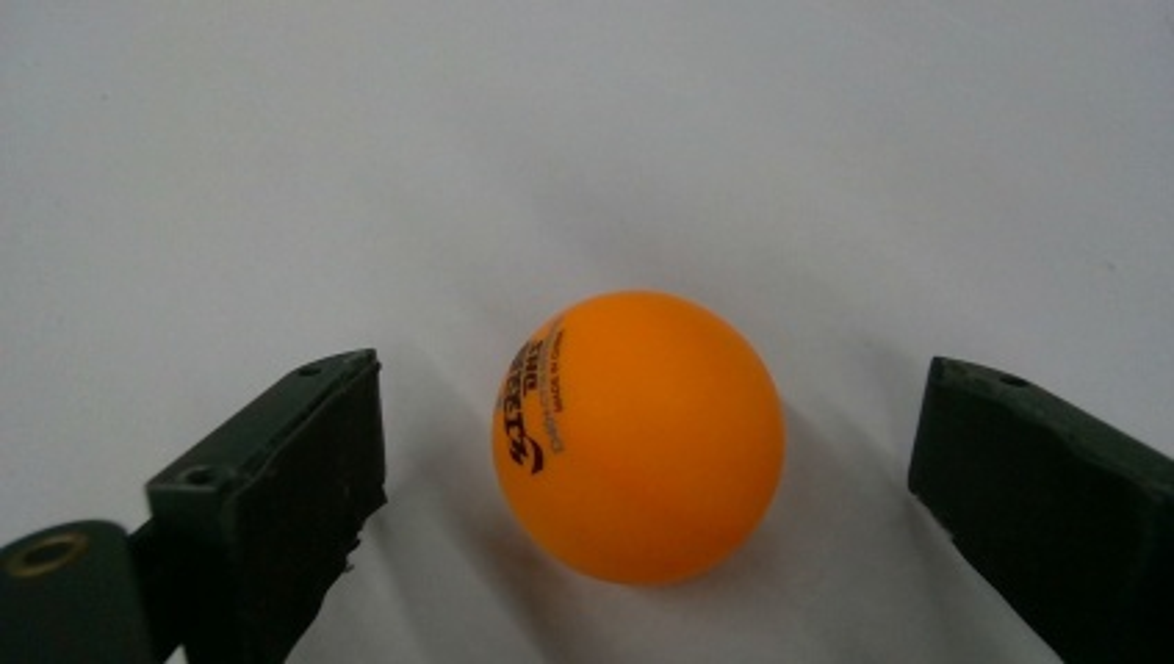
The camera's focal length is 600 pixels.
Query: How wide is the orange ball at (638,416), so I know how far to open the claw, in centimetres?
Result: 3.7
